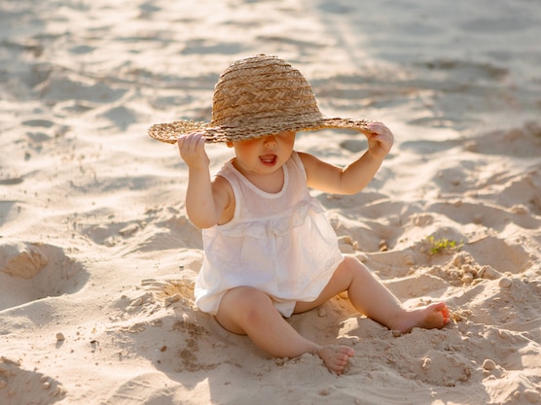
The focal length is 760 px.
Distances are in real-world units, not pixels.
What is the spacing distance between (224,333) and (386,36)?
458cm

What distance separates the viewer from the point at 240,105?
8.51 ft

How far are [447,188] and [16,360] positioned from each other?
245cm

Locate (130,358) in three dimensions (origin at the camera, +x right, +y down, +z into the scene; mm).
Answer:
(-452, 507, 2454)

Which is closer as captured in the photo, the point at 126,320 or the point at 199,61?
the point at 126,320

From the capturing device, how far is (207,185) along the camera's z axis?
2485 mm

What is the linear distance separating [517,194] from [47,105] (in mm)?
3042

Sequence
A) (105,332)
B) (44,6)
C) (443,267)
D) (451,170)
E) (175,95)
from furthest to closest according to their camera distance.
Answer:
(44,6), (175,95), (451,170), (443,267), (105,332)

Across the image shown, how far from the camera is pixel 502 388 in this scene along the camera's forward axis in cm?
229

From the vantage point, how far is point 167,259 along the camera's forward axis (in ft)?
10.5

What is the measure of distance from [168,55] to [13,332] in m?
3.89

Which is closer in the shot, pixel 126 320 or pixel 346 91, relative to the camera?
pixel 126 320

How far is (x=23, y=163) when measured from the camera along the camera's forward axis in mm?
4092

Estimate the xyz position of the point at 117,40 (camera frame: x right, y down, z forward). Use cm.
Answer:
(-132, -140, 653)

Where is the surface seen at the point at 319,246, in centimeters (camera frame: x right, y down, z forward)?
(18, 16, 283)

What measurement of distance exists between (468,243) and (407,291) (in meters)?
0.48

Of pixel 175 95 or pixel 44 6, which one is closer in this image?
pixel 175 95

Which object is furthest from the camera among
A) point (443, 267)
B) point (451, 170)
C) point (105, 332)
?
point (451, 170)

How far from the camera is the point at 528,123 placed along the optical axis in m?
4.70

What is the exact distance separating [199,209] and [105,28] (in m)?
4.82

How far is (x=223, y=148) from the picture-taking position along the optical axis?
4445 mm

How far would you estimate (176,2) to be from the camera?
7.72m

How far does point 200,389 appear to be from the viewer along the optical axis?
7.51 feet
